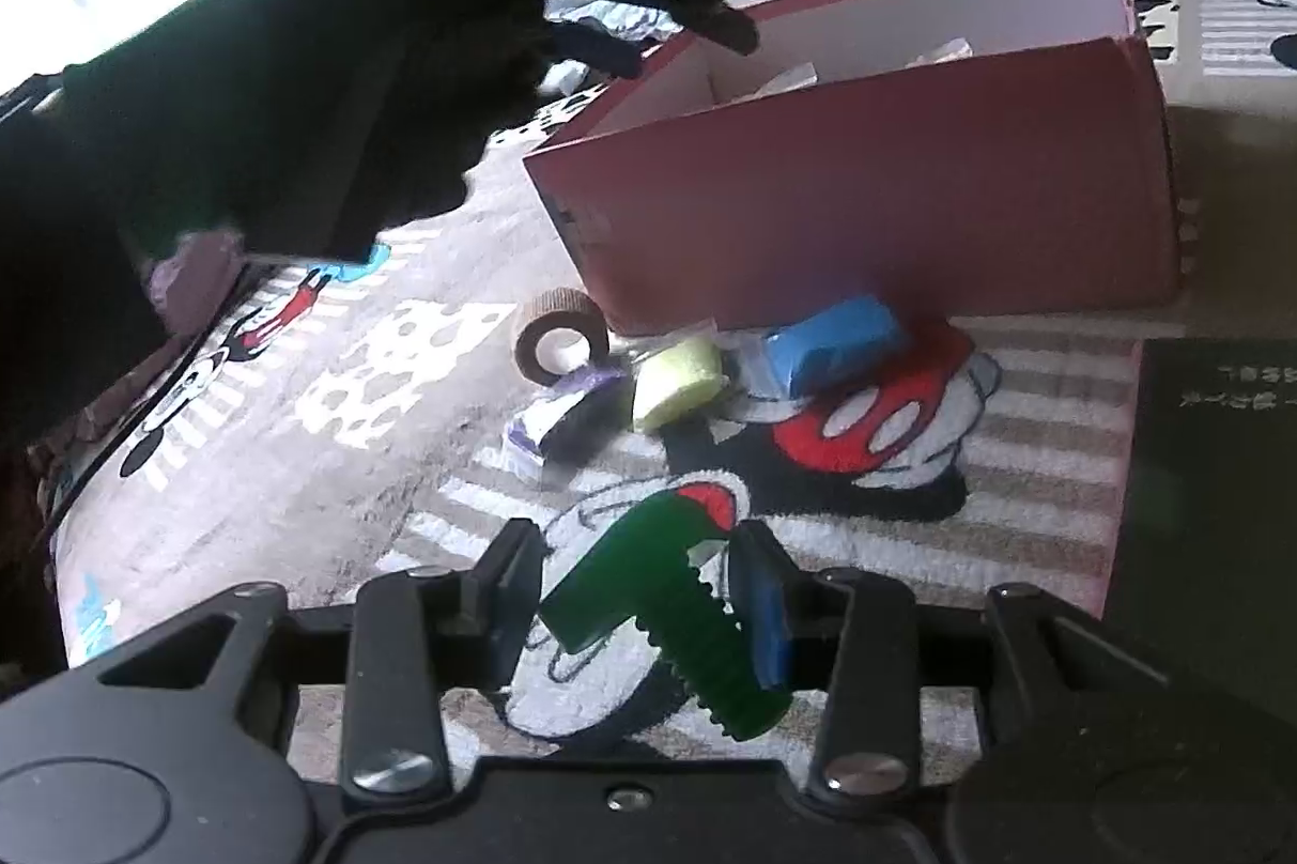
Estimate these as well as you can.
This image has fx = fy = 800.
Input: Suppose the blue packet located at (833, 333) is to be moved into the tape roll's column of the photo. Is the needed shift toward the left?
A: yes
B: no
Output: A
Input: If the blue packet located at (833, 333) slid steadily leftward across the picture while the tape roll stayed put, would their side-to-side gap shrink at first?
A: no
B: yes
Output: B
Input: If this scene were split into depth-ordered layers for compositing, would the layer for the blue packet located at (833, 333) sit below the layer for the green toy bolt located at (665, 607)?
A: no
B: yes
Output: B
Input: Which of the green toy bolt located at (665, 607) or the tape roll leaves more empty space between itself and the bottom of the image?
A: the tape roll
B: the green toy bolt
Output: A
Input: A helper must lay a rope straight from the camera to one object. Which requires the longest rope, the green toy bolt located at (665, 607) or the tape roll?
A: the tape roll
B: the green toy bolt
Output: A
